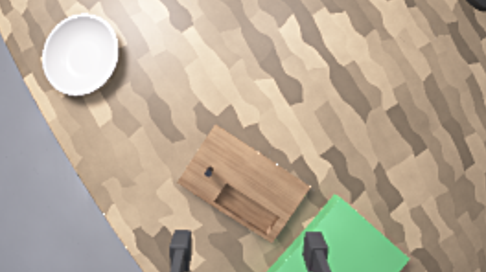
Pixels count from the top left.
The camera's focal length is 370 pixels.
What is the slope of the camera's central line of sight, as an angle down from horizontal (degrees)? 88
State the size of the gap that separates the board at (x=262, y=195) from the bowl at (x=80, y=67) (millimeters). 135
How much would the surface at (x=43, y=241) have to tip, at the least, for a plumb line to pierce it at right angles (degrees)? 0
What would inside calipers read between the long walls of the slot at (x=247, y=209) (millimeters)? 27
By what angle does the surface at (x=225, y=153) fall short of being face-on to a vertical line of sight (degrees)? 0
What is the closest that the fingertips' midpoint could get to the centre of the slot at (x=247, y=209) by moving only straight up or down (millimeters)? 40
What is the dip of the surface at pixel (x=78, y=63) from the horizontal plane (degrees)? 1
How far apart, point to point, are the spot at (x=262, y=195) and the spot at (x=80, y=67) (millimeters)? 277
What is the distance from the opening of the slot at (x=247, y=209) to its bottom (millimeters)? 15
